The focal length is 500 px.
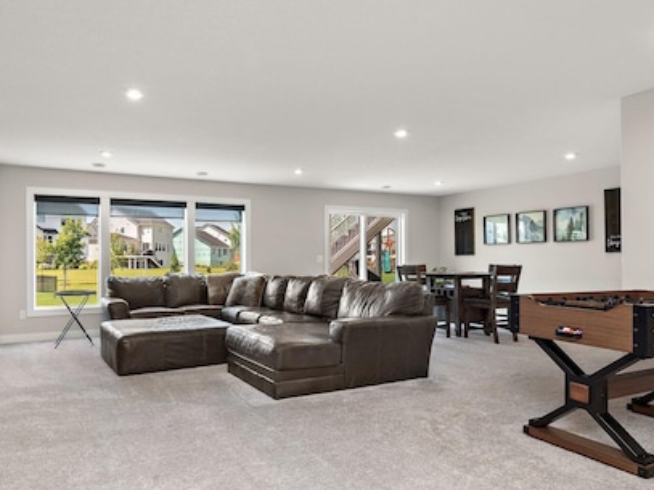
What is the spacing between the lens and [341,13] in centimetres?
262

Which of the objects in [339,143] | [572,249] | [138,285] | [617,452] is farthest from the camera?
[572,249]

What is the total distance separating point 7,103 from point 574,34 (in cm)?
399

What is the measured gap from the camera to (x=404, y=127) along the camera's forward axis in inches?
195

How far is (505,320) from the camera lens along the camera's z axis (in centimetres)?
756

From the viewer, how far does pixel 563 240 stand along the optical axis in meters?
7.99

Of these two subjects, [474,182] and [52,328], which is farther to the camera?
[474,182]

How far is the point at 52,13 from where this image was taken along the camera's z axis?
2.45m

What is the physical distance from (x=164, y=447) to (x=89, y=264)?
492 centimetres

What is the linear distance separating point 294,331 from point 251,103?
1.95 m

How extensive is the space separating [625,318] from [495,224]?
654cm

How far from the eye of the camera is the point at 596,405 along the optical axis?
290 cm

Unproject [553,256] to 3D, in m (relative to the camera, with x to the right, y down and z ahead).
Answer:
(3.42, 0.18, 8.15)

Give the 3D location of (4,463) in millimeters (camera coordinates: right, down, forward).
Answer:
(-1674, 1133, 2415)

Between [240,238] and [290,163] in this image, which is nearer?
[290,163]

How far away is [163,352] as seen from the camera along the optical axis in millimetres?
4509

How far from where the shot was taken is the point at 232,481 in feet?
7.63

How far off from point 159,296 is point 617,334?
542 centimetres

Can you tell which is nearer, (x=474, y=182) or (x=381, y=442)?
(x=381, y=442)

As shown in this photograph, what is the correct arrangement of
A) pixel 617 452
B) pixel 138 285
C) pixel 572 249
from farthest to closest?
pixel 572 249 → pixel 138 285 → pixel 617 452

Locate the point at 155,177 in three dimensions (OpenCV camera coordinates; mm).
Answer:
(-2542, -990, 7177)

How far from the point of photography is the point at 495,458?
2.72 m

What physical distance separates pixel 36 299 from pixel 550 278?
7.56 m
